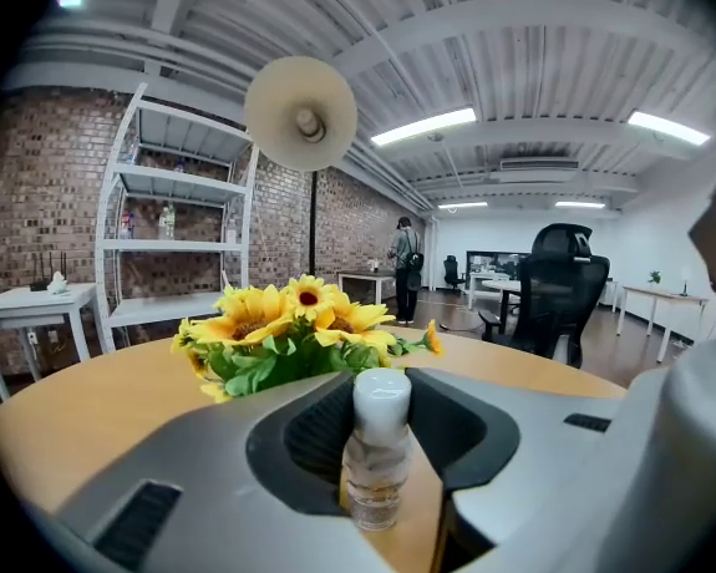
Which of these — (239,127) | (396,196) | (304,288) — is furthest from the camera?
(396,196)

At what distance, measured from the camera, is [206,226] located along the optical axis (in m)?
1.50

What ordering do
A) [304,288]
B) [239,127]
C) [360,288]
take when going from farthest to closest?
[360,288], [239,127], [304,288]

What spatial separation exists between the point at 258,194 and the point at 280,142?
2076 mm

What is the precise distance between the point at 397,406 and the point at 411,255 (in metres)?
2.65

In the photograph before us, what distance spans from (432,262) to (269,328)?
550.4 cm

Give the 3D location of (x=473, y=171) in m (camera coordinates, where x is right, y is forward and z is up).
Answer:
(2.381, 3.073, 2.404)

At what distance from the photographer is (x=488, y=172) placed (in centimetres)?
271.0

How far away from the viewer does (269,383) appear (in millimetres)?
105

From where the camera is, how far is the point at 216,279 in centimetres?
164.7

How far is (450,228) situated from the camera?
4.77 m

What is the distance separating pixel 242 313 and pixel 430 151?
11.200 feet

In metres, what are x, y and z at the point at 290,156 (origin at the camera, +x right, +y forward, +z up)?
(-0.106, 0.242, 0.194)

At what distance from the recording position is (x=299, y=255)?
7.835 ft

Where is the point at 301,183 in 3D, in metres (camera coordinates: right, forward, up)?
(-0.761, 2.249, 1.340)

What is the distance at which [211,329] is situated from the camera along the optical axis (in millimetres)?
122

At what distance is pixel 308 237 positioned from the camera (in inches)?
96.48

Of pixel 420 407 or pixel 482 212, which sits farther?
pixel 482 212

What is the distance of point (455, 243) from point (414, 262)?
3.01 m

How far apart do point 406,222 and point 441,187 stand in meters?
2.09

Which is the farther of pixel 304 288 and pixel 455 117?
pixel 455 117

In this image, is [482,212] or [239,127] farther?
[482,212]

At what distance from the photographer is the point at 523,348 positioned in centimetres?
71.7
